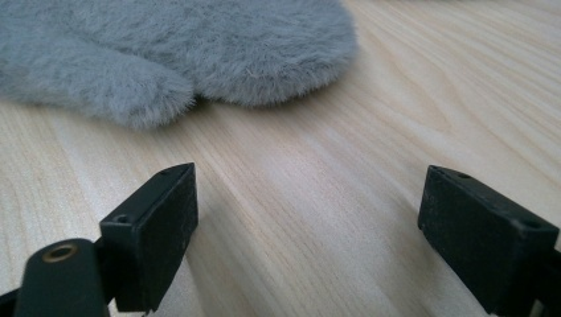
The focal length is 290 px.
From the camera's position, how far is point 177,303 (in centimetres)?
9.0

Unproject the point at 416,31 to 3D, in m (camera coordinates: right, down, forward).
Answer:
(0.073, -0.069, 0.154)

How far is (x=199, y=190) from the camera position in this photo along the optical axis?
109 mm

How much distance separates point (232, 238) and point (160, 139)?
5.3 cm

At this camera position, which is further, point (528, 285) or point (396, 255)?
point (396, 255)

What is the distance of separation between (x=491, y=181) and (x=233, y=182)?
0.327 ft

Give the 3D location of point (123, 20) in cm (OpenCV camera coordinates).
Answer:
(-7.1, -6.3, 12.9)

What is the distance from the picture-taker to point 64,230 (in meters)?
0.10

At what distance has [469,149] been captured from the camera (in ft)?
0.39

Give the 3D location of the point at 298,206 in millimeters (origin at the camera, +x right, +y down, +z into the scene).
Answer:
(7, 18, 106)

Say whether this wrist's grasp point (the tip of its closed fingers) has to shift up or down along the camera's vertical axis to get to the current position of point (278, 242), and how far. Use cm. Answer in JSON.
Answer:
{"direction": "down", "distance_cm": 2.3}

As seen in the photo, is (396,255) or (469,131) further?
(469,131)

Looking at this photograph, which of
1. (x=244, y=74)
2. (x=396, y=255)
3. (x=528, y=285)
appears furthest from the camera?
(x=244, y=74)

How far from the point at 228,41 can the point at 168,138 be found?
48 mm

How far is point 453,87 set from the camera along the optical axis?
0.441ft

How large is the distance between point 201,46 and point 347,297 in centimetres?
11.2

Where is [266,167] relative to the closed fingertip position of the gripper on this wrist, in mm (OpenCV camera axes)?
(-14, -3, 2)

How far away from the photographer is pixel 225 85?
0.395ft

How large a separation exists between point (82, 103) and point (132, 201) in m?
0.08

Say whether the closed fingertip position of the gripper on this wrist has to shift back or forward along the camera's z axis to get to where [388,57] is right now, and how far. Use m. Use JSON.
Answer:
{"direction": "forward", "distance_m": 0.032}

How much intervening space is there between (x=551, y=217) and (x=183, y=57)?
0.15 metres

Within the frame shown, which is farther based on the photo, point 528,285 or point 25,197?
point 25,197

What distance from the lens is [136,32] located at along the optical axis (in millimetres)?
126

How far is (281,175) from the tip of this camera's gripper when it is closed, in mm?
8

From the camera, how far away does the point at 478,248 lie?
65 millimetres

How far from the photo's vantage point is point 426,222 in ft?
0.30

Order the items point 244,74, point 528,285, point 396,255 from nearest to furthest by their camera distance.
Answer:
point 528,285 → point 396,255 → point 244,74
